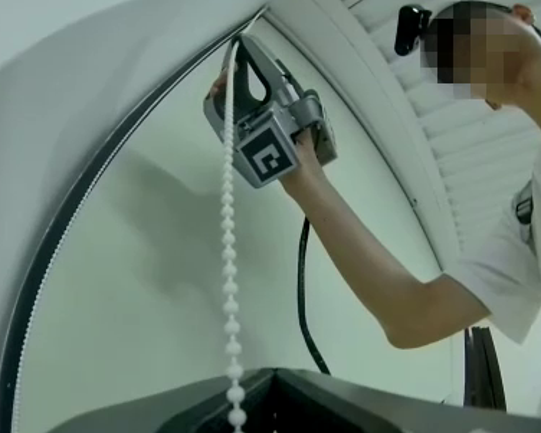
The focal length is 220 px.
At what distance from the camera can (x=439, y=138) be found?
1.451 m

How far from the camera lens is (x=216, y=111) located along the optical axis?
244mm

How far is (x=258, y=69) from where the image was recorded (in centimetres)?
25.5

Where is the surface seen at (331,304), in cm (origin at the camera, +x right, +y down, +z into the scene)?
(15.6, 21.8, 50.4)

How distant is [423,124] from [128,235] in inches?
74.51

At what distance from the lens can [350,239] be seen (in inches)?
10.82

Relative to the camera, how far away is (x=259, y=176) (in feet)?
0.822

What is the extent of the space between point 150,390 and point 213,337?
11.7 cm

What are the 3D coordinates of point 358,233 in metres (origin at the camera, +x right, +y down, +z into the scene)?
(0.117, 0.020, 0.277)

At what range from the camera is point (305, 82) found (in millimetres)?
924

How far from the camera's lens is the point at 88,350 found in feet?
0.585

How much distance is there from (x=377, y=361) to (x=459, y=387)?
7.763 ft

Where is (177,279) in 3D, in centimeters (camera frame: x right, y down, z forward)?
(-13.4, 8.7, 28.9)

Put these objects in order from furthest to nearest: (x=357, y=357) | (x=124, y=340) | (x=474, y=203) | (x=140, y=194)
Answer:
(x=474, y=203) → (x=357, y=357) → (x=140, y=194) → (x=124, y=340)

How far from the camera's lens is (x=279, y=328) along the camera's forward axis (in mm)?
368

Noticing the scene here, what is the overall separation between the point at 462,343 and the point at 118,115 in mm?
3344

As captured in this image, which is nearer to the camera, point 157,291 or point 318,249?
point 157,291

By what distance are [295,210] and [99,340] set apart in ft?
1.474

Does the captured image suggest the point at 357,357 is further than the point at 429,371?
No

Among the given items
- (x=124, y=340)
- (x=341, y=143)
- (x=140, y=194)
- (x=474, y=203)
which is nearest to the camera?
(x=124, y=340)

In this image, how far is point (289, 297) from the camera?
41.3 cm

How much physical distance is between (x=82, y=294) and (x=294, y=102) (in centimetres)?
34.1

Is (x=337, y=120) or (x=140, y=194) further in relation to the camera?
(x=337, y=120)
